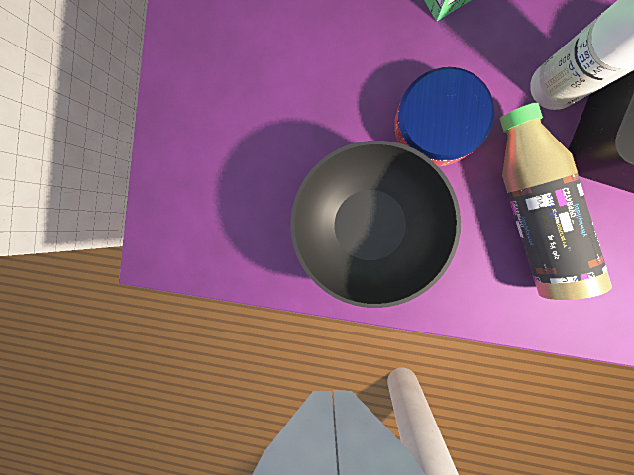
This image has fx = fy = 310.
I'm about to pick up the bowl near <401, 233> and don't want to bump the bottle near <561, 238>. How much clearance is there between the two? approximately 6.1 centimeters
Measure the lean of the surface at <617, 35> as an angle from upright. approximately 22 degrees
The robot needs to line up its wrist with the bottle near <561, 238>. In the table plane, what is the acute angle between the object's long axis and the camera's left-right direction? approximately 73 degrees
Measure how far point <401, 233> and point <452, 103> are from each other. approximately 12.7 centimeters
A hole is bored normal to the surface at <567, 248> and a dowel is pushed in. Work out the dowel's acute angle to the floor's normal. approximately 20 degrees
